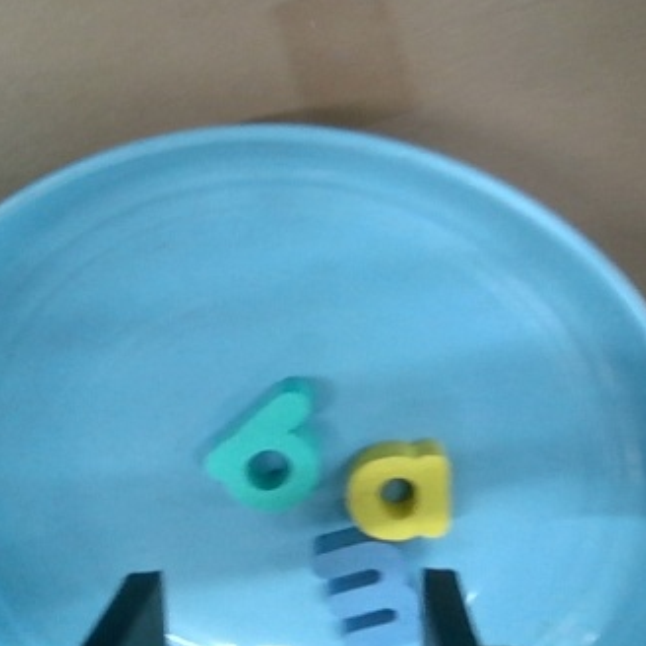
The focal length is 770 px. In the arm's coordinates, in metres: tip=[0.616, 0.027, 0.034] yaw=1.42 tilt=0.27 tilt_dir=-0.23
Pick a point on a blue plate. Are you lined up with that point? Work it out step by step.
Blue plate: pixel (62, 369)
Where the gripper would land: (303, 513)
Gap right in the picture ≈ -0.056 m
Gap up in the picture ≈ 0.043 m
Picture right, in the arm's axes = (cos(yaw), sin(yaw)) = (cos(1.42), sin(1.42)) = (0.150, 0.989)
Picture up, in the arm's axes = (-sin(yaw), cos(yaw)) = (-0.989, 0.150)
Move = gap right · picture right + gap up · picture up = -0.056 · (0.150, 0.989) + 0.043 · (-0.989, 0.150) = (-0.051, -0.049) m
New position = tip + move = (0.616, 0.027) + (-0.051, -0.049) = (0.565, -0.022) m
Distance to move = √((-0.051)² + (-0.049)²) = 0.071 m
Lined up (within 0.02 m)? 0.071 ≥ 0.02, so no
